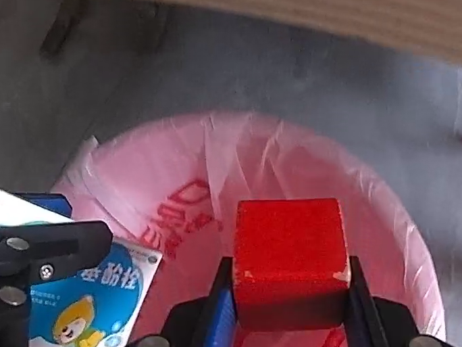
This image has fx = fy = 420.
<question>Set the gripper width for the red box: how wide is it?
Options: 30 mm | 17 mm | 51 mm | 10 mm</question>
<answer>30 mm</answer>
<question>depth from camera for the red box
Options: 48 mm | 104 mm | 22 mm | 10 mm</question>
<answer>104 mm</answer>
